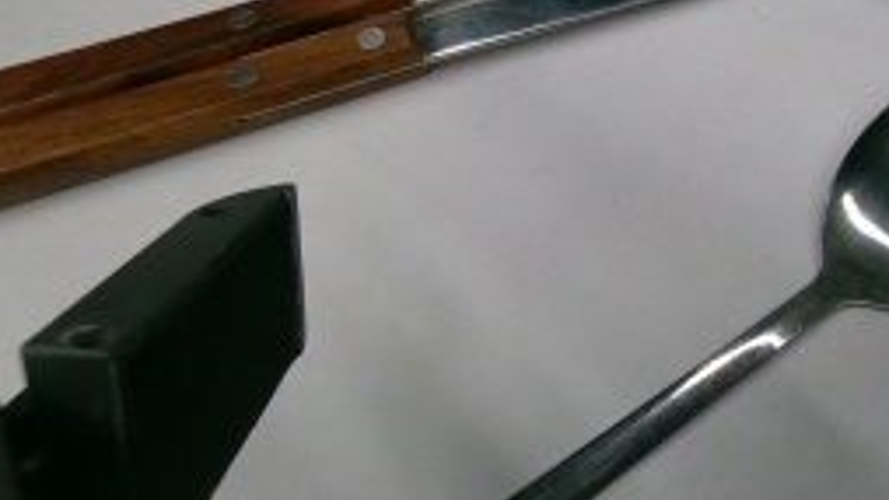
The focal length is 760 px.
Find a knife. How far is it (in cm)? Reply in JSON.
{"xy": [15, 159], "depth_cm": 14.7}
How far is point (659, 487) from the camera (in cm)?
11.2
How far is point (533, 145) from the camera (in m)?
0.15
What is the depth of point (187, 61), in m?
0.16
